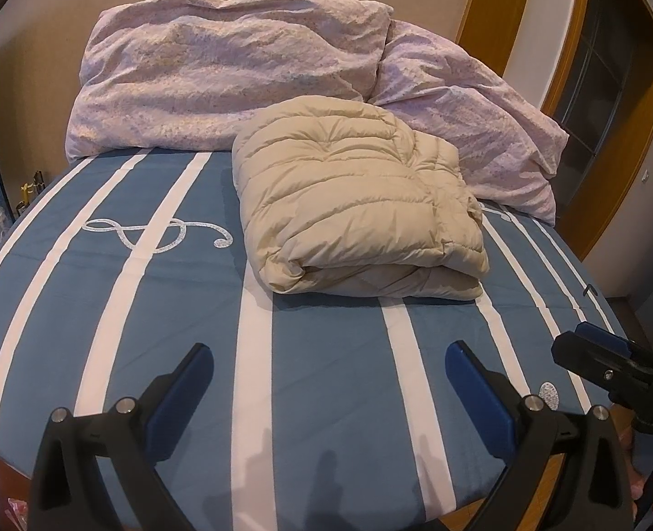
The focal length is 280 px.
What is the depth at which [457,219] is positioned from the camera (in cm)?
26.3

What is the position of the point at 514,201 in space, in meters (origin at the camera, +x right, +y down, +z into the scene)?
(0.435, -0.150, 0.537)

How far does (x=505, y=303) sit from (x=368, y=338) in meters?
0.213

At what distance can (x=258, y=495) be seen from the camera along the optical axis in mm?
122

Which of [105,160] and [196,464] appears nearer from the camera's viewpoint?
[196,464]

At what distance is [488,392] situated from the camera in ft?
0.236

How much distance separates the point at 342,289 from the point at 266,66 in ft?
1.363

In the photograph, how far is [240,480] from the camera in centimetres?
12.6

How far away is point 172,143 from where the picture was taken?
0.413 metres

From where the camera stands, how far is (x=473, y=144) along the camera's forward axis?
47.6cm

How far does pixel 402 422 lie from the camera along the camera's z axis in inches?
6.98

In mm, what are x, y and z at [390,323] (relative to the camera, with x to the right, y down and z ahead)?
(57, 52, 248)

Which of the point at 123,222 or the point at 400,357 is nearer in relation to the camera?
the point at 400,357

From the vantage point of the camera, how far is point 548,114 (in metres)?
0.557

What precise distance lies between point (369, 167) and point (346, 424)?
0.240 metres

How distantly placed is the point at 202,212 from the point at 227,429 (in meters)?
0.247

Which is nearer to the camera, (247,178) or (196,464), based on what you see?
(196,464)
